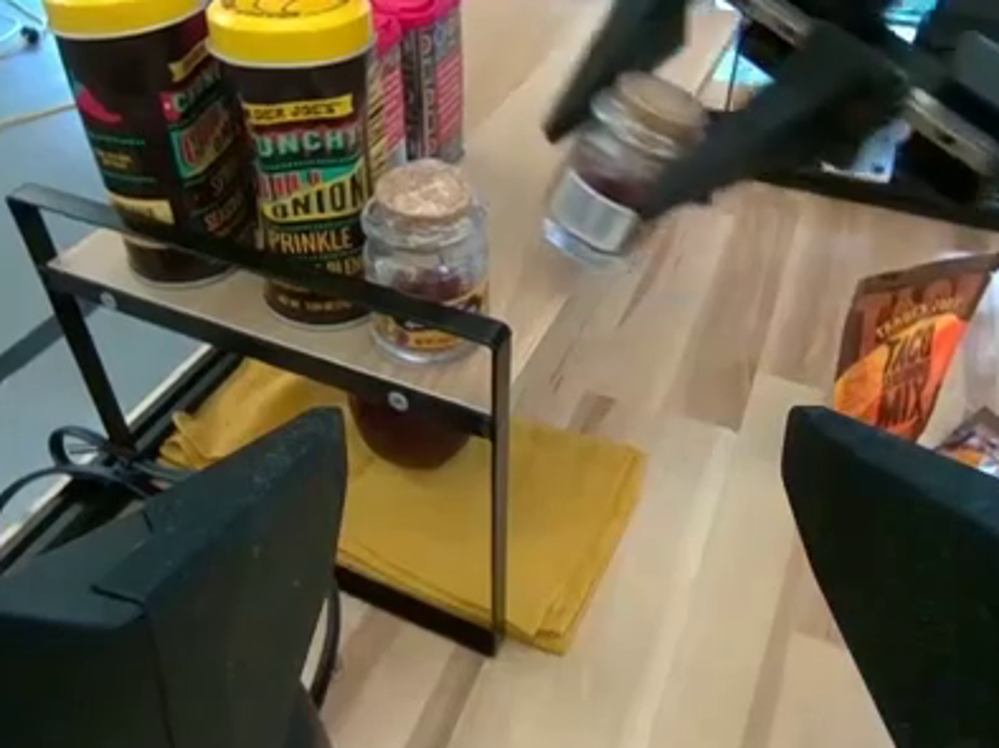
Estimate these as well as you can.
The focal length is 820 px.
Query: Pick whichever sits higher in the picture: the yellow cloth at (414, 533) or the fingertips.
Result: the fingertips
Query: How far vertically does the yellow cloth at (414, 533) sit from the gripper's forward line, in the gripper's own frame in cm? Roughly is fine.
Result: 18 down
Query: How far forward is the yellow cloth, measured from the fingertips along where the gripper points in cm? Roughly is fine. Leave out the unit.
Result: 24
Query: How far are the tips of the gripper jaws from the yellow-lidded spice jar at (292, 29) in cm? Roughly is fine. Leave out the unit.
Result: 17
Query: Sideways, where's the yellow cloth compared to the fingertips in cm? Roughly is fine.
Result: 4 left
